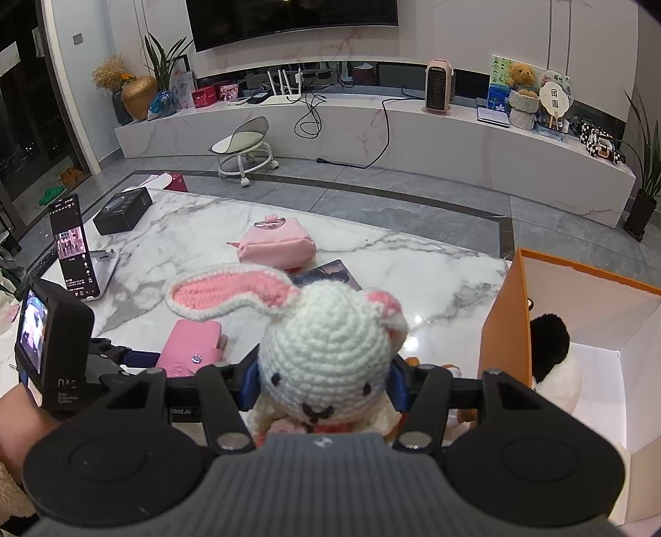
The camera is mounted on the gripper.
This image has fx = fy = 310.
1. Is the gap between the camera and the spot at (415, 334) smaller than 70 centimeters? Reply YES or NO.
YES
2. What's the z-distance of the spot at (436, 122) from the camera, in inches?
44.5 inches
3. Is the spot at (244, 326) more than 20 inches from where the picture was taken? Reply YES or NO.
NO
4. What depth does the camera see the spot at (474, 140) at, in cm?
111.0 centimeters
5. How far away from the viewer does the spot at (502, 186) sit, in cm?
119.1 centimeters
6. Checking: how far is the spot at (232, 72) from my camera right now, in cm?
158.2 centimeters
